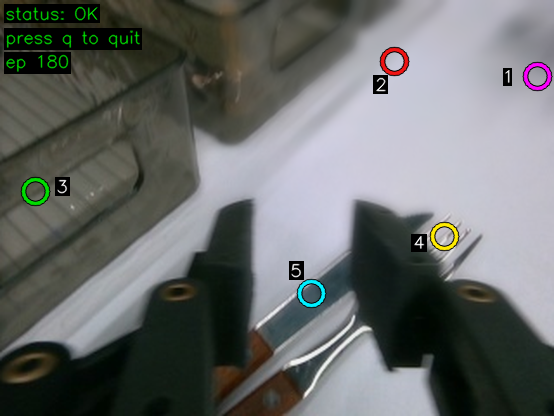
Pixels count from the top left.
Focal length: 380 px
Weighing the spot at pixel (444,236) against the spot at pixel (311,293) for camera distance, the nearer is the spot at pixel (311,293).
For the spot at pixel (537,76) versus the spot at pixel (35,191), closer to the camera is the spot at pixel (35,191).
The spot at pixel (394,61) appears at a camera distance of 28.5 centimeters.
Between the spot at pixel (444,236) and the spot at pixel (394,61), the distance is 15.5 centimeters.
